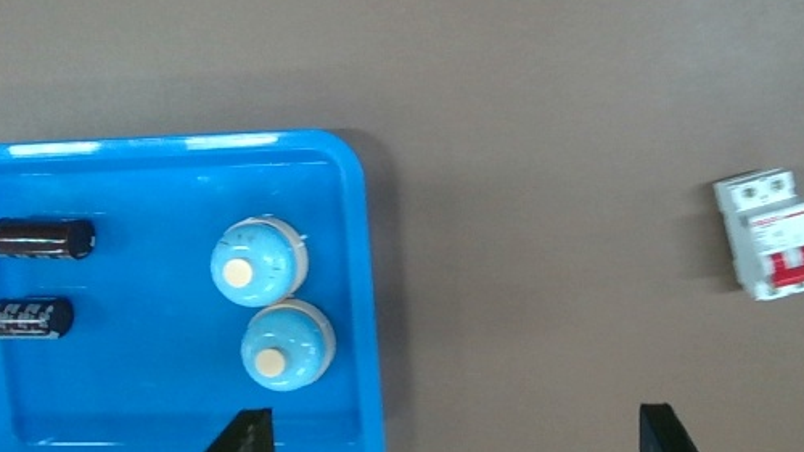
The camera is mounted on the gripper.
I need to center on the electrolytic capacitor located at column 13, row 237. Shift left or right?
left
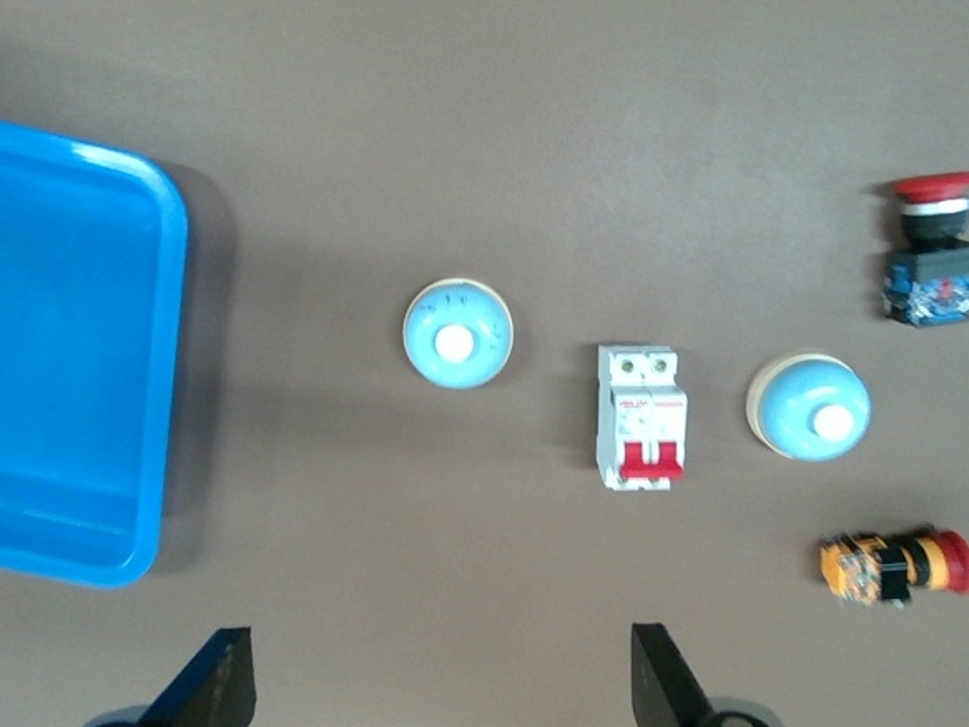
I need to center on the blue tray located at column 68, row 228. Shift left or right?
left
